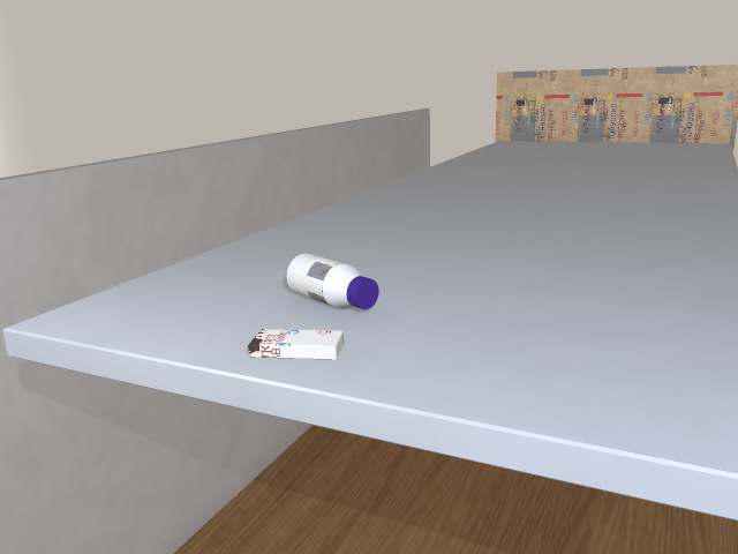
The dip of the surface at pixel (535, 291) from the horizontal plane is 0 deg.
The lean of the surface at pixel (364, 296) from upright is 0 deg.
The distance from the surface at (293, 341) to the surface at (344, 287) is 10 cm.
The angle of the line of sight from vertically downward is 73 deg.
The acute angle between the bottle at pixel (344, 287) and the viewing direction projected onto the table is 41 deg.
